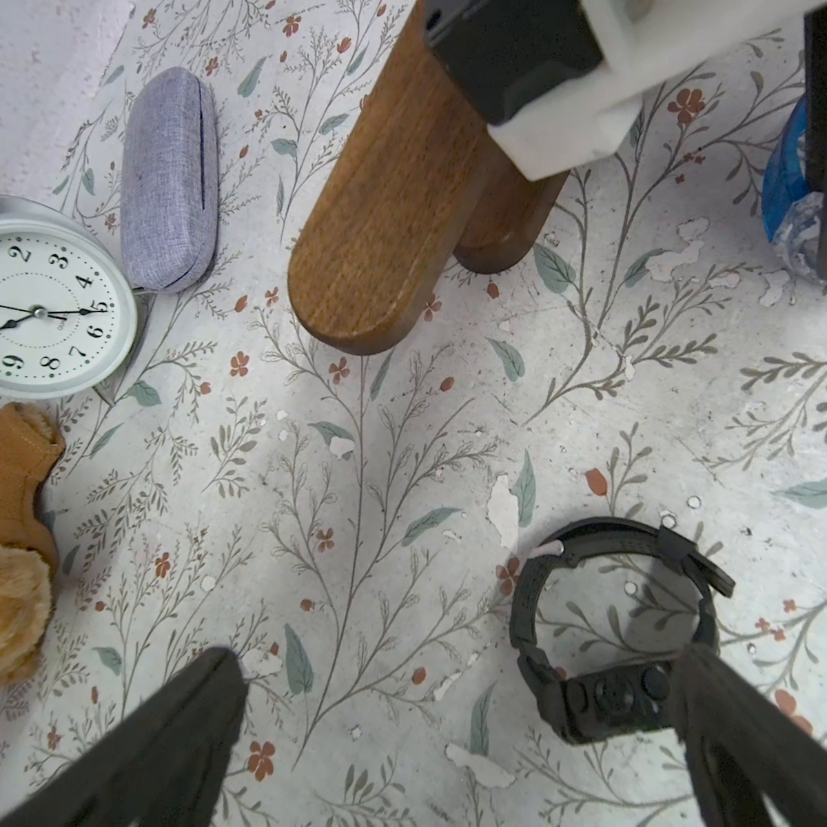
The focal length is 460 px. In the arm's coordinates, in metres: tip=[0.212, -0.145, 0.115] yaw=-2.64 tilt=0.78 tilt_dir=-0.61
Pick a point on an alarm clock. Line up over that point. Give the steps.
Alarm clock: at (1, 291)
Spot straight below the gripper: (571, 592)
Error right in the picture ~ -0.292 m
Error up in the picture ~ 0.144 m
Picture right, in the arm's axes = (cos(yaw), sin(yaw)) = (cos(-2.64), sin(-2.64)) = (-0.877, -0.481)
Picture up, in the arm's axes = (-sin(yaw), cos(yaw)) = (0.481, -0.877)
Move = error right * picture right + error up * picture up = -0.292 * (-0.877, -0.481) + 0.144 * (0.481, -0.877) = (0.325, 0.014) m
Target = tip + move = (0.212, -0.145) + (0.325, 0.014) = (0.537, -0.131) m
Distance to move = sqrt(0.325**2 + 0.014**2) = 0.325 m
Lined up before moving (within 0.02 m)? 0.325 >= 0.02, so no
